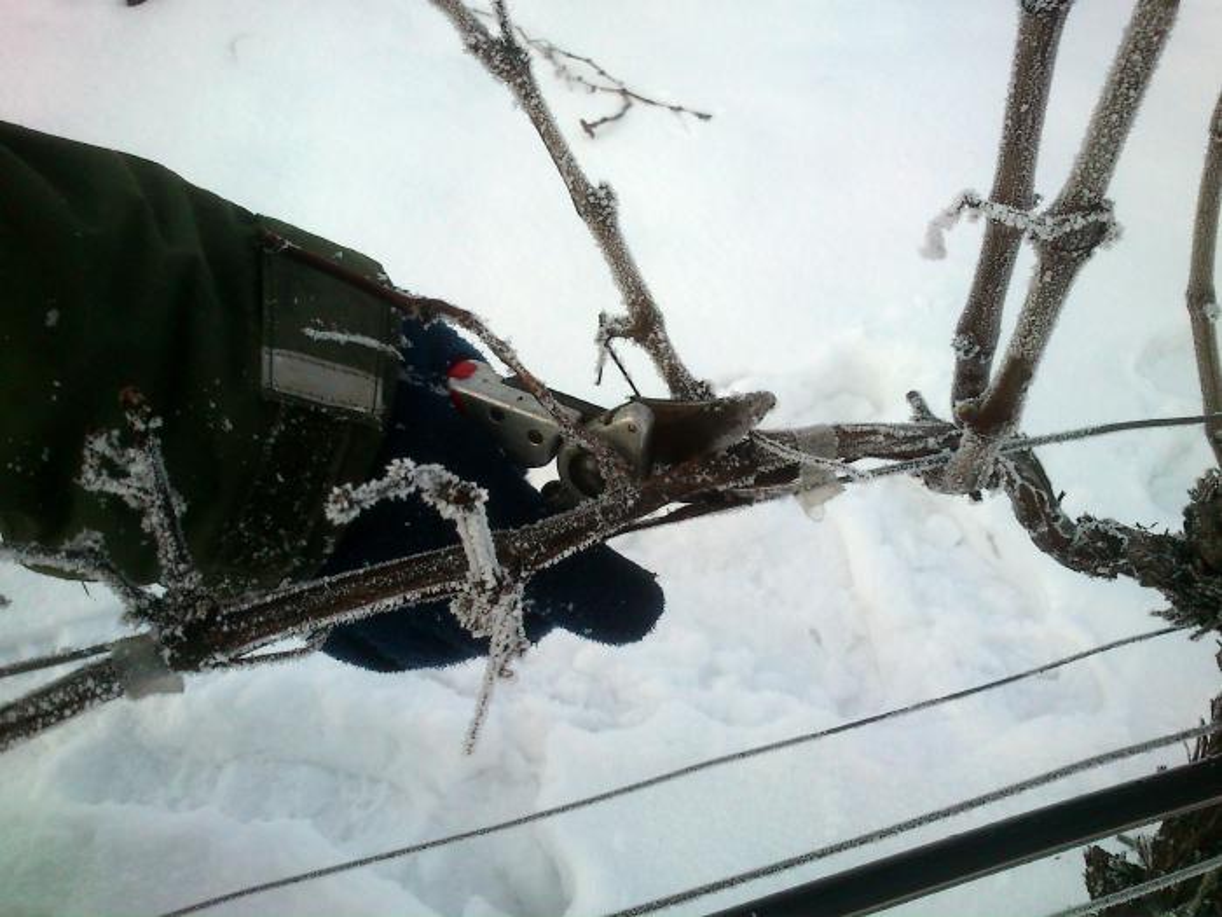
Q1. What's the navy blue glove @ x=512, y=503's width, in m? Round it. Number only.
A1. 0.10

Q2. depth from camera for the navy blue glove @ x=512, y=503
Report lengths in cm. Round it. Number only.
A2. 45

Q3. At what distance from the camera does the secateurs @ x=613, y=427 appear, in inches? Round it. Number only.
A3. 16

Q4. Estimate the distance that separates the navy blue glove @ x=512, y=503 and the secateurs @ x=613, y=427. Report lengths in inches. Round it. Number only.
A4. 3

